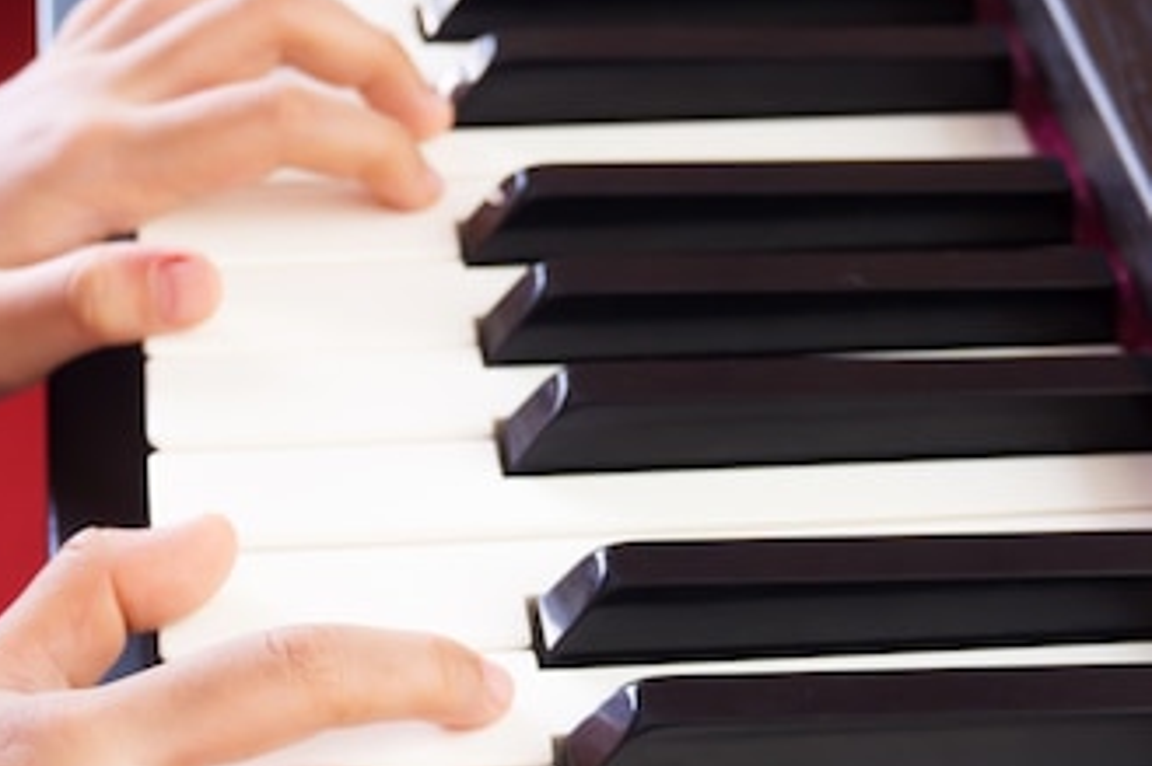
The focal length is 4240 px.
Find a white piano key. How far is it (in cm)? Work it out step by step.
Position in the image: (495, 155)
Endpoints: (145, 232), (1006, 113)
Size in the image = √((1006 - 145)² + (232 - 113)²) = 869 px
Real size ≈ 13.3 cm
Distance = focal length × real size / size in the image = 4240 × 13.3 / 869 = 64.9 cm
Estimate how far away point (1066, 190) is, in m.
0.636
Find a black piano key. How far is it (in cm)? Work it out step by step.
Position in the image: (807, 302)
Endpoints: (484, 316), (1115, 295)
Size in the image = √((1115 - 484)² + (316 - 295)²) = 631 px
Real size ≈ 9.2 cm
Distance = focal length × real size / size in the image = 4240 × 9.2 / 631 = 61.8 cm
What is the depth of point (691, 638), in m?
0.571
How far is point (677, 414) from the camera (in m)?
0.602
